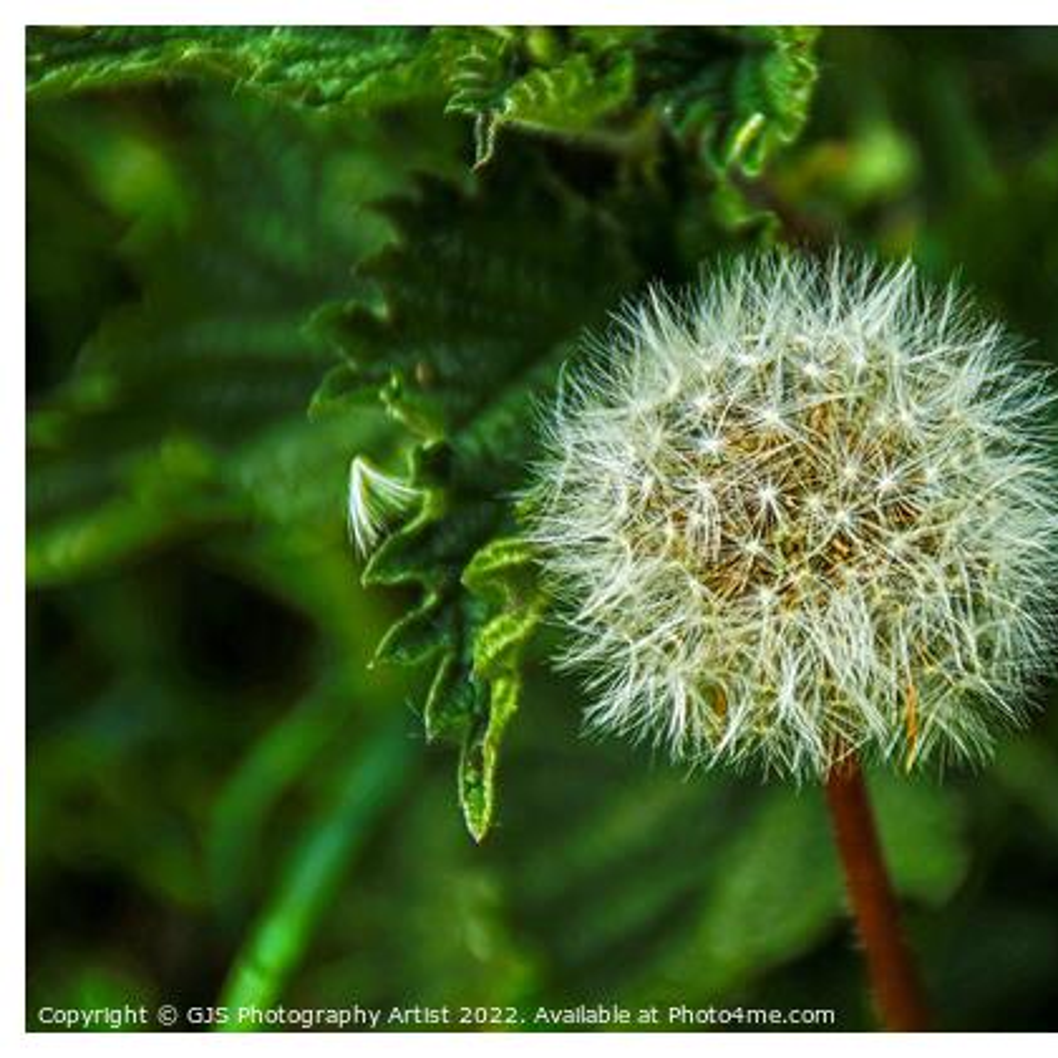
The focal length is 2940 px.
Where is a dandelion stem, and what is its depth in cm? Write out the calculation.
Position in the image: (872, 900)
Edge pixels: (837, 762), (908, 1031)
Size in the image = √((908 − 837)² + (1031 − 762)²) = 278 px
True size ≈ 2.4 cm
Depth = focal length × true size ÷ size in the image = 2940 × 2.4 ÷ 278 = 25.4 cm
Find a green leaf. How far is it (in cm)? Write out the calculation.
Position in the image: (472, 421)
Edge pixels: (472, 830), (487, 170)
Size in the image = √((487 − 472)² + (830 − 170)²) = 660 px
True size ≈ 5.5 cm
Depth = focal length × true size ÷ size in the image = 2940 × 5.5 ÷ 660 = 24.5 cm
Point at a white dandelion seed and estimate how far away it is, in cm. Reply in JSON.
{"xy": [812, 522], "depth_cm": 23.0}
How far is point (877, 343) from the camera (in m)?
0.240
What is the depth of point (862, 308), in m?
0.242
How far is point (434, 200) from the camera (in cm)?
24.9
